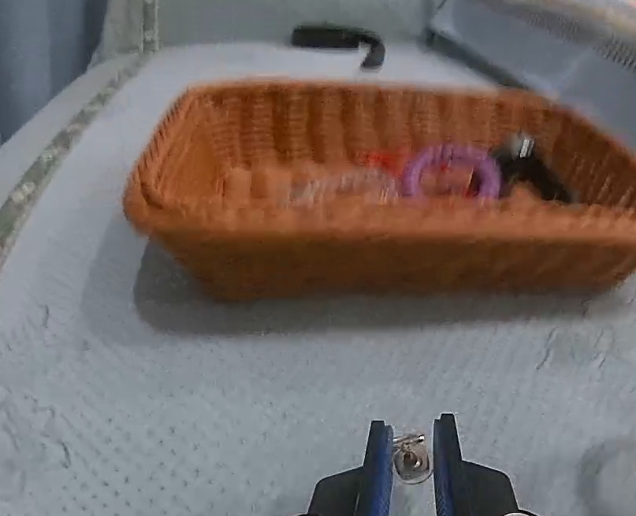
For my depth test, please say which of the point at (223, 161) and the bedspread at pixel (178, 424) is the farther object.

the point at (223, 161)

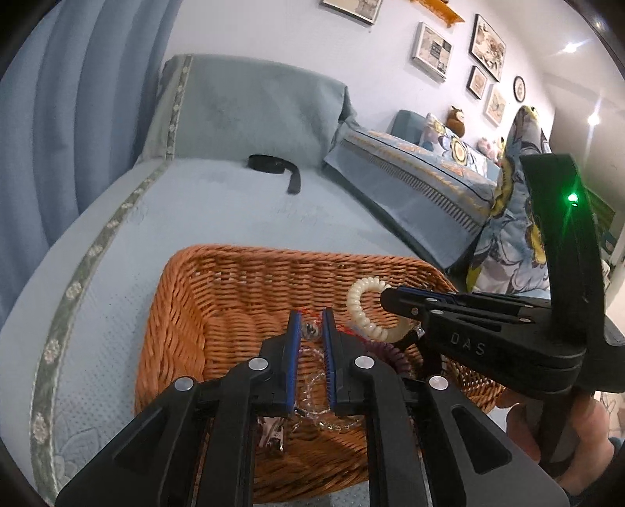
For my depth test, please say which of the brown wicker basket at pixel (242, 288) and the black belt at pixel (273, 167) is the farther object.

the black belt

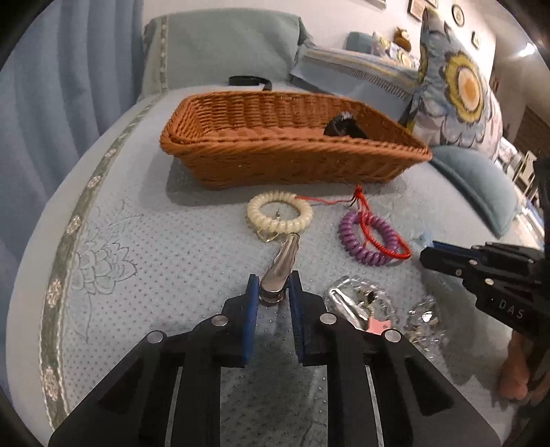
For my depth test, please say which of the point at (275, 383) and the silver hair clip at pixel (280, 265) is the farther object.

the silver hair clip at pixel (280, 265)

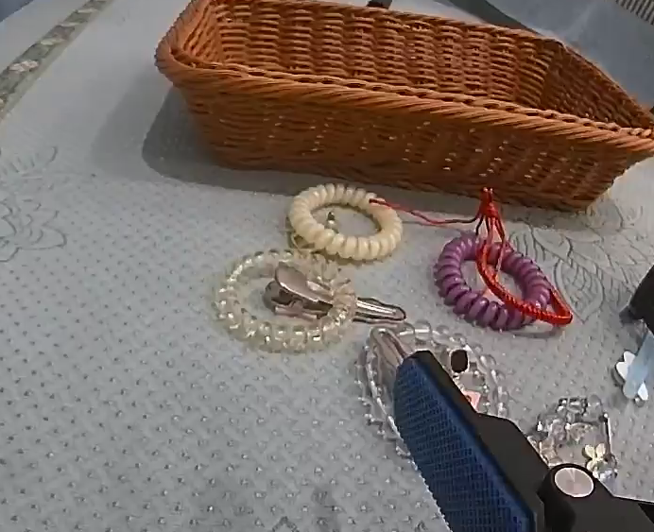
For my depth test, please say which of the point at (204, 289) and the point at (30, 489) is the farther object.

the point at (204, 289)

